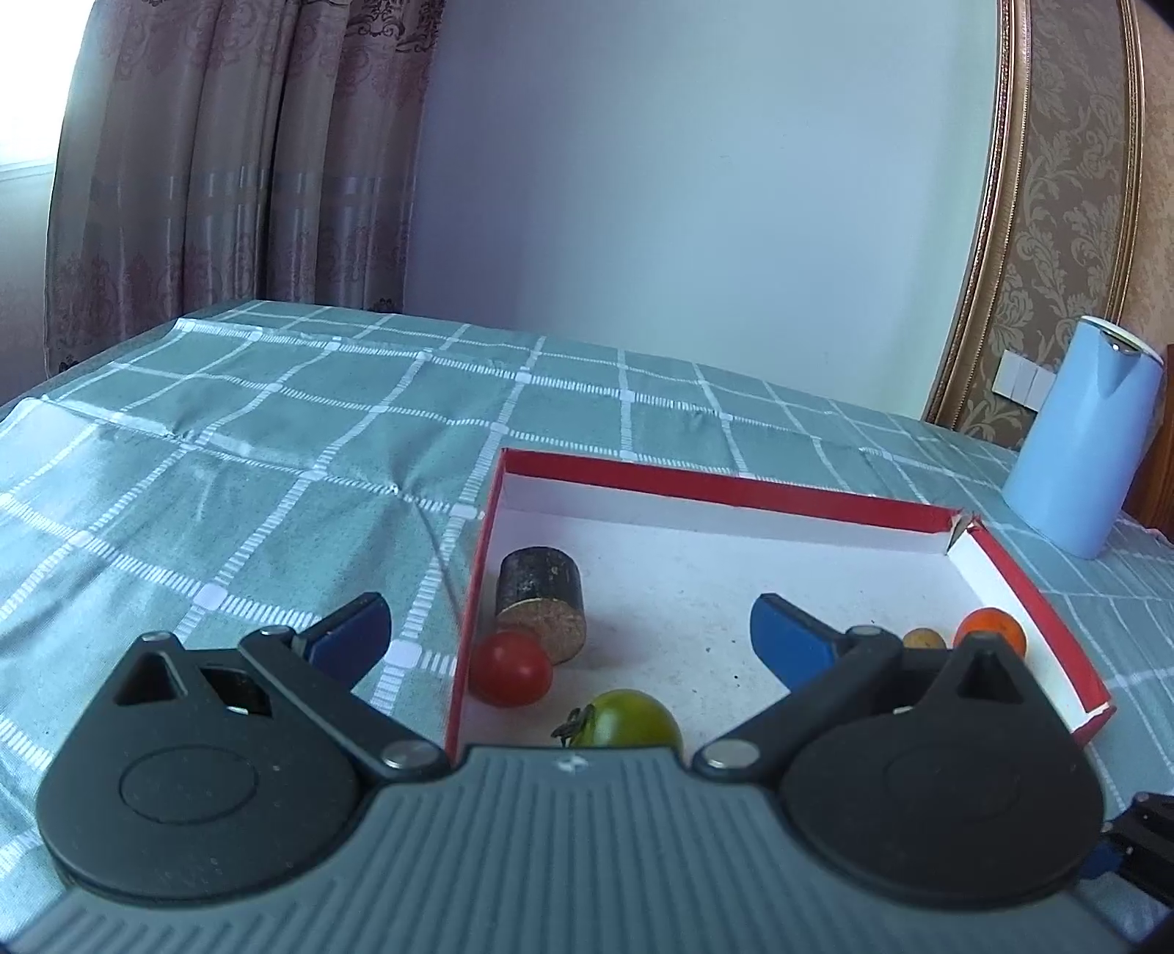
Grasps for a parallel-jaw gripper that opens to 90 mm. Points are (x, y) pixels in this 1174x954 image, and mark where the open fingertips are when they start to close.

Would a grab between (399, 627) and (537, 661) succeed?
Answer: No

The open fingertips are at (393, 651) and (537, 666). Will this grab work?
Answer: No

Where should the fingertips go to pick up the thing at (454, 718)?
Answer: [[431, 645], [502, 655]]

